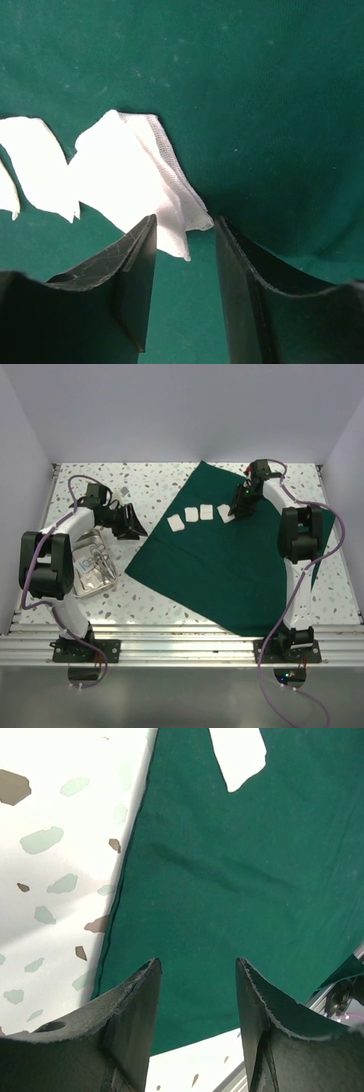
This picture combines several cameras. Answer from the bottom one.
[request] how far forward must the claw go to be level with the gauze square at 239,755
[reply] Roughly 14.6 centimeters
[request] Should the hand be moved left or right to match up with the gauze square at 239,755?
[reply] Right
